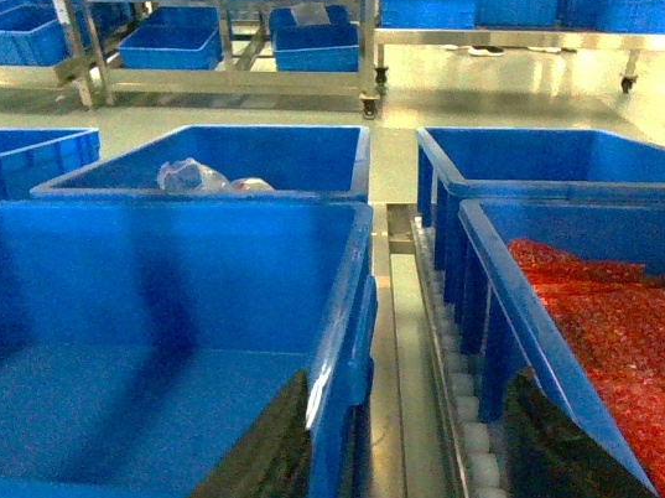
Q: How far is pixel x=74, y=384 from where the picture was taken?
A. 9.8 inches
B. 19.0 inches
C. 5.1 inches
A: B
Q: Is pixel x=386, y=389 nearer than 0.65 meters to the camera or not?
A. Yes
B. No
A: A
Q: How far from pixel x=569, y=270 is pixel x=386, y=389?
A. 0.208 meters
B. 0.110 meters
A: A
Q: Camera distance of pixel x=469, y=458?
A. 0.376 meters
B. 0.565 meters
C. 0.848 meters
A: A
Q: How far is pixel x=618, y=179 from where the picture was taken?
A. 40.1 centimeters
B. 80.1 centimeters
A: B
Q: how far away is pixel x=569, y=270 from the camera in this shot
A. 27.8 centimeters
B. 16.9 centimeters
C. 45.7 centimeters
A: C
